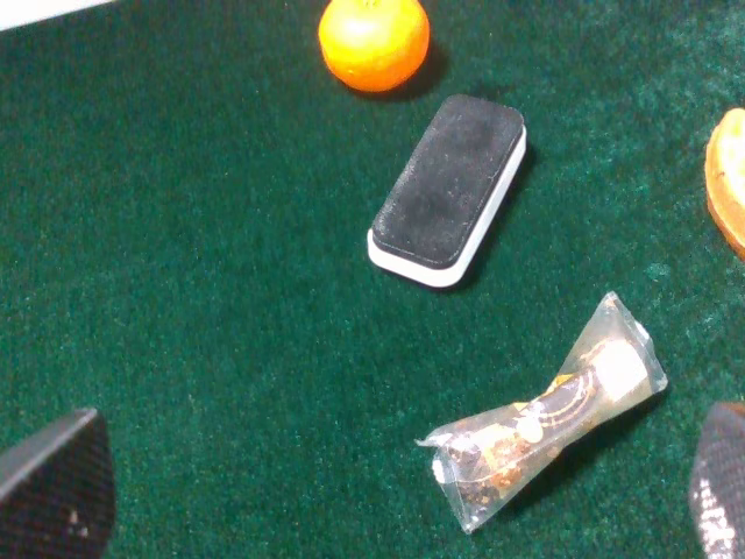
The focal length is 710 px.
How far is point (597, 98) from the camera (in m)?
0.487
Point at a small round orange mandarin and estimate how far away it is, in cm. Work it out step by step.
Pixel: (374, 40)
Edge pixels: (321, 46), (427, 46)
Size in the image = 427 - 321 = 106 px
Physical size ≈ 7.2 cm
Distance from the camera = focal length × physical size / size in the image = 710 × 7.2 / 106 = 48.2 cm
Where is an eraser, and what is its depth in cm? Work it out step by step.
Pixel: (435, 216)
Edge pixels: (405, 166), (494, 213)
Size in the image = √((494 - 405)² + (213 - 166)²) = 101 px
Physical size ≈ 6.1 cm
Distance from the camera = focal length × physical size / size in the image = 710 × 6.1 / 101 = 42.9 cm
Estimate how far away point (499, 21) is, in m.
0.536
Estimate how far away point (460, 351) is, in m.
0.392
